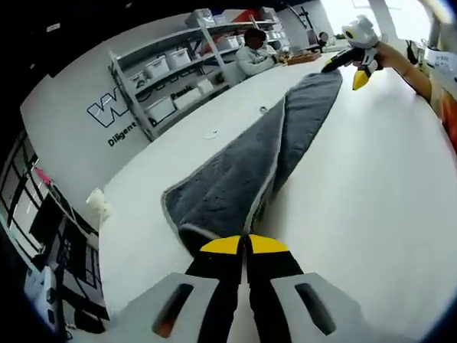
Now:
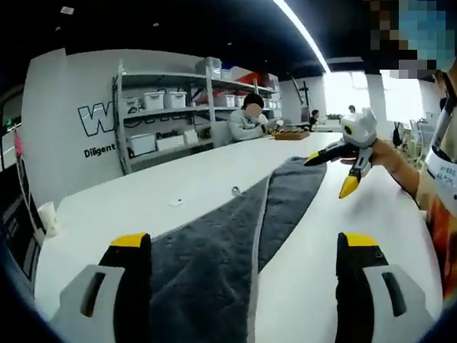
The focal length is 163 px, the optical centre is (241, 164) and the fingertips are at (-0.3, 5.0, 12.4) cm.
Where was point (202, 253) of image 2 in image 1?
[243, 157]
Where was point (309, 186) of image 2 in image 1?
[329, 92]
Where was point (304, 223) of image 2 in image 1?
[330, 119]
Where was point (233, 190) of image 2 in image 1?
[261, 109]
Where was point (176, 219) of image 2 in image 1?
[216, 146]
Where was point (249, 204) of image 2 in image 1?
[279, 114]
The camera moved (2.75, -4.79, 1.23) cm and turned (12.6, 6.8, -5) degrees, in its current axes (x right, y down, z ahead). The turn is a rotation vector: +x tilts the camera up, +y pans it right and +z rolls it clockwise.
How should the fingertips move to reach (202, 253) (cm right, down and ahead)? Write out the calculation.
In image 1: (243, 157)
Lens distortion: too large to triangulate
Depth ≈ 20.9 cm
Right of the camera ≈ -5.8 cm
Down from the camera ≈ 13.1 cm
From the fingertips = (right, down, depth) − fingertips = (-5.8, 13.1, 20.9) − (-0.3, 5.0, 12.4) = (-5.5, 8.1, 8.5) cm
Would the fingertips close on that exact spot? no
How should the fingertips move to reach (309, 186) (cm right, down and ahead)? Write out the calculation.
In image 1: (329, 92)
Lens distortion: too large to triangulate
Depth ≈ 28.5 cm
Right of the camera ≈ 12.7 cm
Down from the camera ≈ 4.2 cm
From the fingertips = (right, down, depth) − fingertips = (12.7, 4.2, 28.5) − (-0.3, 5.0, 12.4) = (13.0, -0.8, 16.1) cm
Would the fingertips close on that exact spot? no
